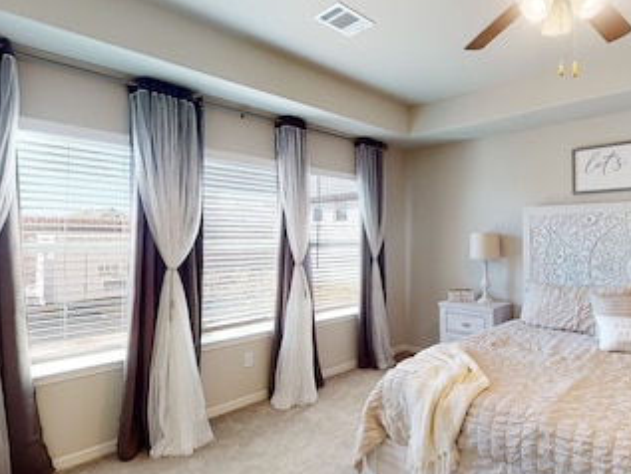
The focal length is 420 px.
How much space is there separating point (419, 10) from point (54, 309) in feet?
9.04

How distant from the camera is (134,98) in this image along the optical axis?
2959mm

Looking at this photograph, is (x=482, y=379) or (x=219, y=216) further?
(x=219, y=216)

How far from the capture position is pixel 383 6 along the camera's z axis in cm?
227

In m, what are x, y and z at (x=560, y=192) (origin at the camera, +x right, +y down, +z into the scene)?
(2.15, -0.39, 3.23)

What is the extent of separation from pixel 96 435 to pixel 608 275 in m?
3.67

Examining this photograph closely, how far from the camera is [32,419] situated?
8.85 feet

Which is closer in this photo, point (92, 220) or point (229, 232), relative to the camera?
point (92, 220)

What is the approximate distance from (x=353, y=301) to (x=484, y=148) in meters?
2.05

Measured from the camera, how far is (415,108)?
3.90 metres

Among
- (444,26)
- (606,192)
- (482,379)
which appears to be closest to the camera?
(482,379)

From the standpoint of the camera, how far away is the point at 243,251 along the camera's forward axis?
11.9 feet

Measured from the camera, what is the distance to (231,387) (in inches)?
137

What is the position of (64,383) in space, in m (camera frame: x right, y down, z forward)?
(-1.36, 0.84, 2.87)

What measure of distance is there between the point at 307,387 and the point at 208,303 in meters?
1.02

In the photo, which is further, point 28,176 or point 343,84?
point 343,84

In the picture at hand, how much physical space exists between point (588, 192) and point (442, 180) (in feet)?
4.95

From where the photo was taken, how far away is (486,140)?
3.81m

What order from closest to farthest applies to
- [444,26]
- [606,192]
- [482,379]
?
[482,379]
[444,26]
[606,192]

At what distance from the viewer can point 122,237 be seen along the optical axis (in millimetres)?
3120

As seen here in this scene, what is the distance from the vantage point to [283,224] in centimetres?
367

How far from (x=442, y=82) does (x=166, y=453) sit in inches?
127

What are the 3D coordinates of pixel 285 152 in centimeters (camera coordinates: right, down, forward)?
(-17, -70, 360)
